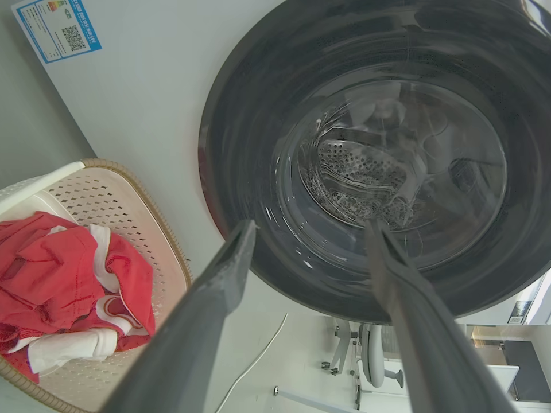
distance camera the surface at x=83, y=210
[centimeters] 42.3 cm.
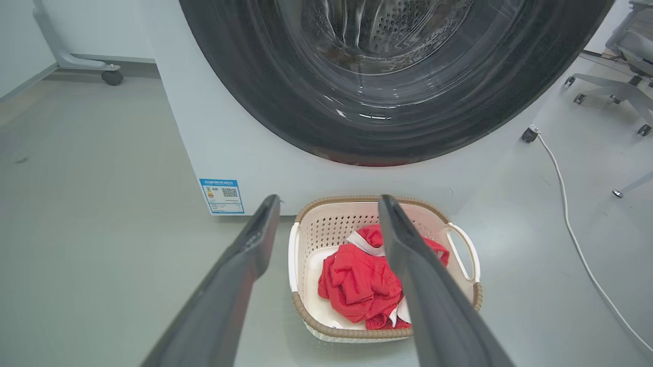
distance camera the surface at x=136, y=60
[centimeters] 95.7 cm.
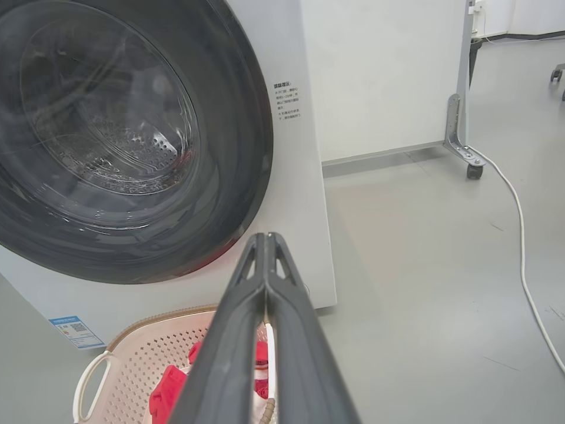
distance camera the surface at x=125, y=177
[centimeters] 47.4 cm.
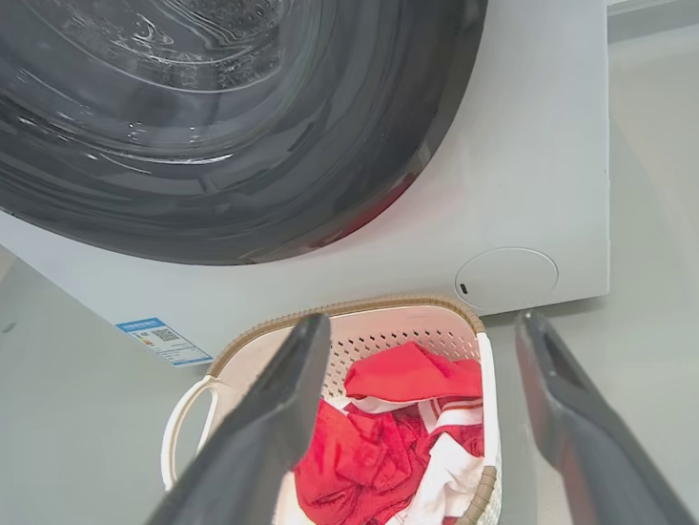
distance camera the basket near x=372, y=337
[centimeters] 49.3 cm.
